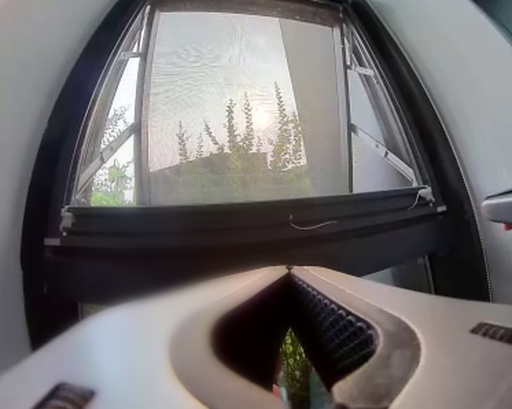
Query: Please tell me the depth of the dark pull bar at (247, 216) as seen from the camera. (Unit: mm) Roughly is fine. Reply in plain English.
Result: It's about 294 mm away.
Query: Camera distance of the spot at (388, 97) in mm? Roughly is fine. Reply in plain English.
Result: Looks like 404 mm.
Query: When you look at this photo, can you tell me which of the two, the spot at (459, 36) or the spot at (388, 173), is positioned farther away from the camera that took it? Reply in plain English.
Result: The spot at (388, 173) is deeper.
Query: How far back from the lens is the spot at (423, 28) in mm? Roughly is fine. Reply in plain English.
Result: I'd estimate 302 mm.
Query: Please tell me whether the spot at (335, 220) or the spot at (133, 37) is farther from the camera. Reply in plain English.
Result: The spot at (133, 37) sits farther back.
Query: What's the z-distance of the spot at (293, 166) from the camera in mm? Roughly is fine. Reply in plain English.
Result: Roughly 662 mm.
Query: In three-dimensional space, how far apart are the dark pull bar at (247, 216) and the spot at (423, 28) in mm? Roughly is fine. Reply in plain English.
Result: Best guess: 626 mm.
